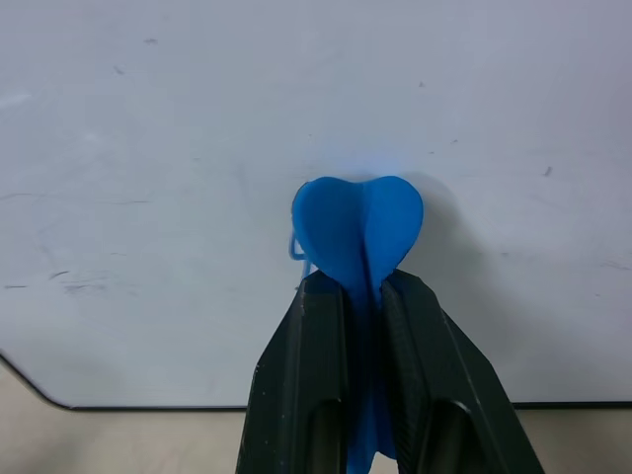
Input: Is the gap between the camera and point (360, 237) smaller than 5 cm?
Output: no
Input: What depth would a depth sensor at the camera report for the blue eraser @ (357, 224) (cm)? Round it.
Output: 9
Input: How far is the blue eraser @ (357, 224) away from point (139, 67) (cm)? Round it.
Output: 6
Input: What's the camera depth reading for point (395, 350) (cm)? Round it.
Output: 7
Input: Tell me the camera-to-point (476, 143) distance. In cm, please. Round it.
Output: 9
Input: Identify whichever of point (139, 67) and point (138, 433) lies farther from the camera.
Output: point (138, 433)
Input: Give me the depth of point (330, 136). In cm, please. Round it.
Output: 10
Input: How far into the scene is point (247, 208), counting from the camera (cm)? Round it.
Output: 11
